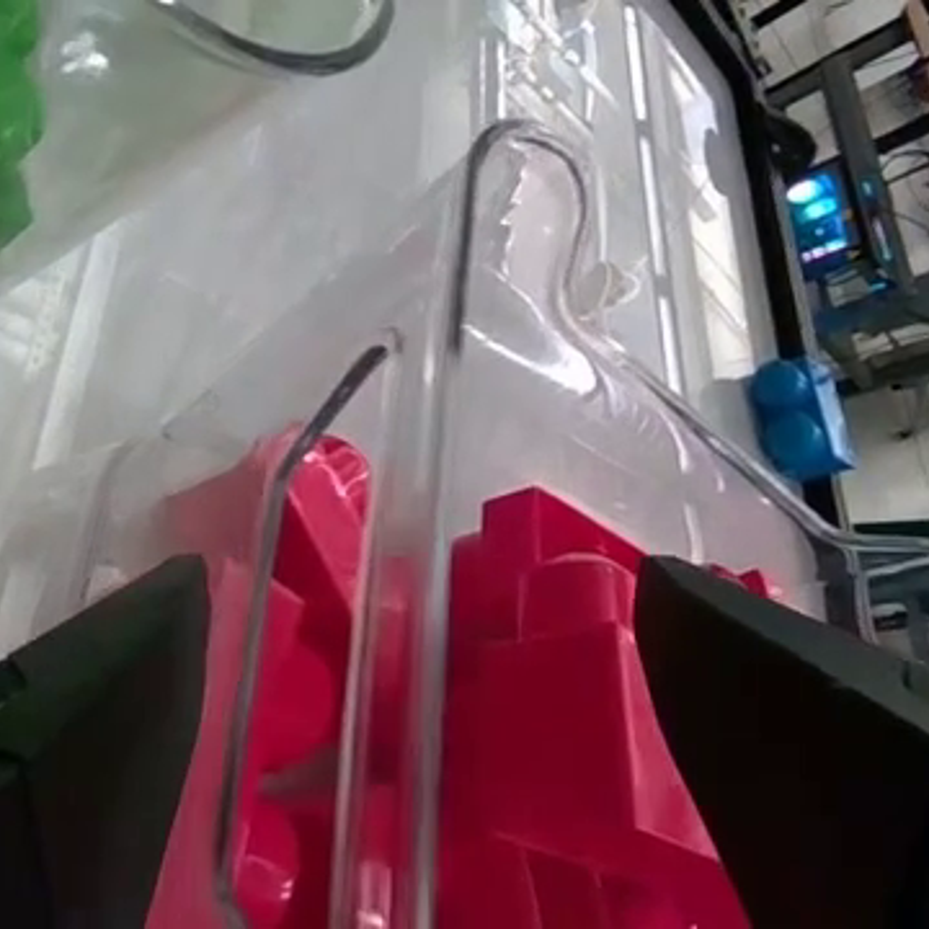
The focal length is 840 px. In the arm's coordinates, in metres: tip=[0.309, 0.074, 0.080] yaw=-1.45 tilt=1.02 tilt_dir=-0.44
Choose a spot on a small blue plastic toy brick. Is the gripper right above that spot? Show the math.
Small blue plastic toy brick: pixel (790, 390)
Spot straight below the gripper: (109, 703)
Error right in the image ≈ 0.382 m
Error up in the image ≈ 0.216 m
Image right, in the arm's axes = (cos(yaw), sin(yaw)) = (cos(-1.45), sin(-1.45)) = (0.121, -0.993)
Image up, in the arm's axes = (-sin(yaw), cos(yaw)) = (0.993, 0.121)
Move = error right × image right + error up × image up = 0.382 × (0.121, -0.993) + 0.216 × (0.993, 0.121) = (0.261, -0.353) m
Target = tip + move = (0.309, 0.074) + (0.261, -0.353) = (0.570, -0.279) m
Length of the move = √(0.261² + (-0.353)²) = 0.439 m
Lined up (within 0.02 m)? 0.439 ≥ 0.02, so no
